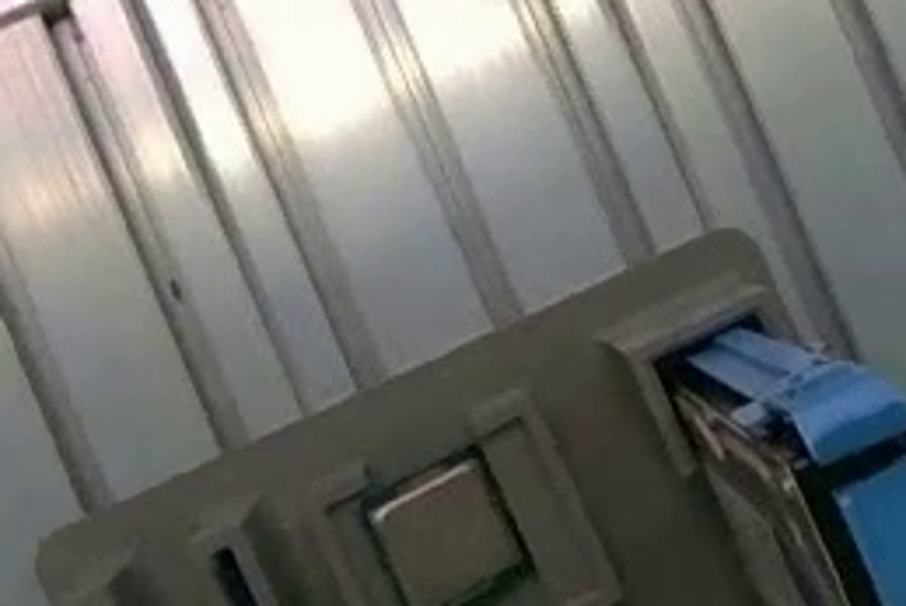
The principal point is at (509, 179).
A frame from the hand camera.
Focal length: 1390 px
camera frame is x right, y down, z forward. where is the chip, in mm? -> [-15, 92, 355]
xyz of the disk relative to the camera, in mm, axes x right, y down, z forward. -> [59, 50, 216]
